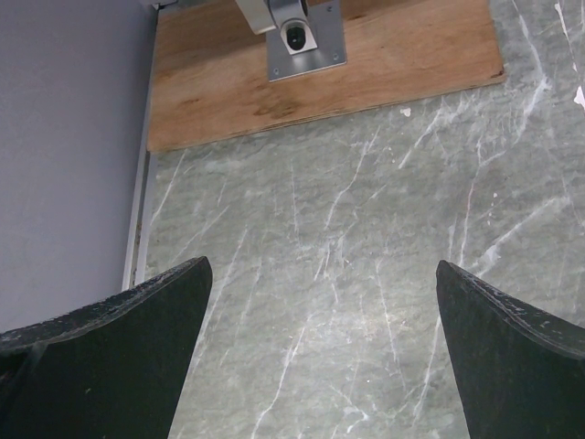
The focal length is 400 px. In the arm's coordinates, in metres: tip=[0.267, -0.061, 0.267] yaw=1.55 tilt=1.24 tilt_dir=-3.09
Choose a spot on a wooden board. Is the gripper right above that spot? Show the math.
Wooden board: pixel (420, 43)
Where the gripper would land: (386, 326)
Offset right in the picture ≈ 0.051 m
Offset up in the picture ≈ 0.315 m
Picture right, in the arm's axes = (cos(yaw), sin(yaw)) = (cos(1.55), sin(1.55)) = (0.021, 1.000)
Picture up, in the arm's axes = (-sin(yaw), cos(yaw)) = (-1.000, 0.021)
Move = offset right · picture right + offset up · picture up = 0.051 · (0.021, 1.000) + 0.315 · (-1.000, 0.021) = (-0.314, 0.058) m
New position = tip + move = (0.267, -0.061) + (-0.314, 0.058) = (-0.047, -0.003) m
Length of the move = √((-0.314)² + 0.058²) = 0.319 m
Lined up (within 0.02 m)? 0.319 ≥ 0.02, so no
